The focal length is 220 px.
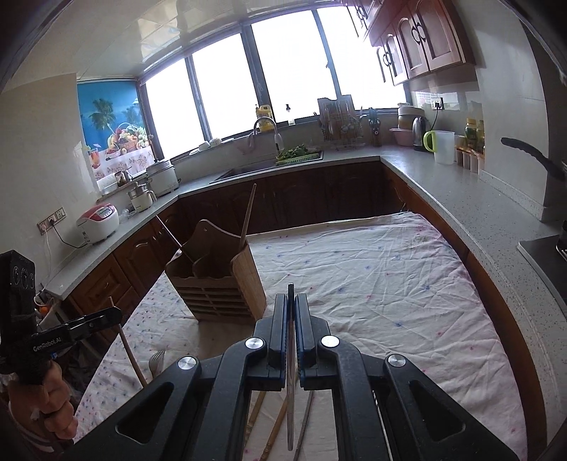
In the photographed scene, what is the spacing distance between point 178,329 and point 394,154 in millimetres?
1299

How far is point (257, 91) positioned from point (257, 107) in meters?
0.225

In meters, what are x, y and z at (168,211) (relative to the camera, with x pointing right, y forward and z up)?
(-0.847, 1.372, 0.229)

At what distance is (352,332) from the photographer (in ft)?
1.024

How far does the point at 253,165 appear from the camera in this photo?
5.754 feet

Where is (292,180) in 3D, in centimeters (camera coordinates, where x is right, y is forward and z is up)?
(2.7, 130.2, 38.4)

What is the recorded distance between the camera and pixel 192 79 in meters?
1.595

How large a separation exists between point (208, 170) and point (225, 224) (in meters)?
0.739

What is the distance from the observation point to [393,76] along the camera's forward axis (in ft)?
3.398

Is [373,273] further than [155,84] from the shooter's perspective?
No

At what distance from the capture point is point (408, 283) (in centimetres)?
36.1

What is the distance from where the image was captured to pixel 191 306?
0.381 metres

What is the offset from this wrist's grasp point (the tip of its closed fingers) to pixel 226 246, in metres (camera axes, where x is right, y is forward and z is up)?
(-0.105, 0.230, 0.031)

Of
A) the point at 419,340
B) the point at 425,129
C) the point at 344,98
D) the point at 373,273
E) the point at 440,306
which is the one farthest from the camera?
the point at 344,98

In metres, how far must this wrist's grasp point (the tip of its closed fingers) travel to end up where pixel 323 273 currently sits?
0.332

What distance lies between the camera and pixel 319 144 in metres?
1.606

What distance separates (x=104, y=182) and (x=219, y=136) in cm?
120.3

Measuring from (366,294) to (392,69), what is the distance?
1535mm

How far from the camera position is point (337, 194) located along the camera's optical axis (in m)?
1.300

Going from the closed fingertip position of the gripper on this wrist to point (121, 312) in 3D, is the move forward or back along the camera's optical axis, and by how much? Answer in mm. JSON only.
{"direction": "forward", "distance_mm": 40}

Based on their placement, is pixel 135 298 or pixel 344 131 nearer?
pixel 135 298

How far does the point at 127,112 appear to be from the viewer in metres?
1.500

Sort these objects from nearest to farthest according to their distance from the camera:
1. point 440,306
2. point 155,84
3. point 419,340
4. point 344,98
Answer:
point 419,340, point 440,306, point 344,98, point 155,84

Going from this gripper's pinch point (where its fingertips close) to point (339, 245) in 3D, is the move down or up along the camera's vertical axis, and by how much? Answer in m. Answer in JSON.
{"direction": "up", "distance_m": 0.031}

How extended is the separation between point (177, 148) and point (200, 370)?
100.45 inches

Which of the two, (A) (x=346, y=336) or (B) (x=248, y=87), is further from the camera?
(B) (x=248, y=87)

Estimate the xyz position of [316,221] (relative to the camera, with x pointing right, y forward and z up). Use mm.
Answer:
(184, 1424, 147)
